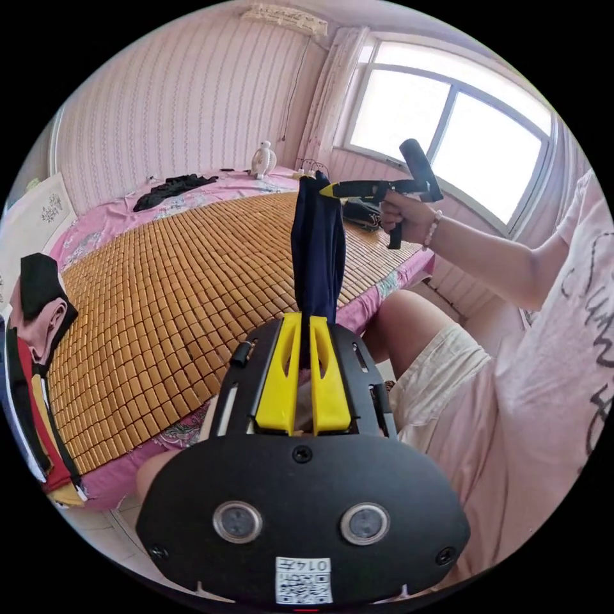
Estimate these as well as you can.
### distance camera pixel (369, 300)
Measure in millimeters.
614 mm.

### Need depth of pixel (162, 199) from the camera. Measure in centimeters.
85.5 cm.

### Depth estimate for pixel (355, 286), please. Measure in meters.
0.620 m.

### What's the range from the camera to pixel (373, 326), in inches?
25.0 in.

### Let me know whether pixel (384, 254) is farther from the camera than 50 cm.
Yes.

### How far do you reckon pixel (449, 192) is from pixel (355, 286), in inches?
75.1 in.

